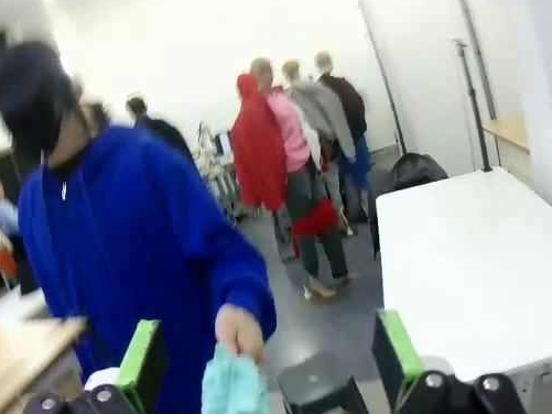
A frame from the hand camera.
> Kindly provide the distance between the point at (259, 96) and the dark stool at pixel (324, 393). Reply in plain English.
Best guess: 175 centimeters.
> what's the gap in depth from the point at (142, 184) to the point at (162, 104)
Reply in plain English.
Something like 425 centimeters.
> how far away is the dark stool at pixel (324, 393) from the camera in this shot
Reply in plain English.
It's roughly 129 centimeters from the lens.
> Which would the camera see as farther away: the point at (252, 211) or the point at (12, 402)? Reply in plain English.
The point at (252, 211), I'd say.
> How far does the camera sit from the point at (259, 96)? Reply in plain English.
About 238 centimeters from the camera.
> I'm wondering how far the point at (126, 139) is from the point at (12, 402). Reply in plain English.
Roughly 55 centimeters in a straight line.
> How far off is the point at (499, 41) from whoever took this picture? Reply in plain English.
It's 297 centimeters away.
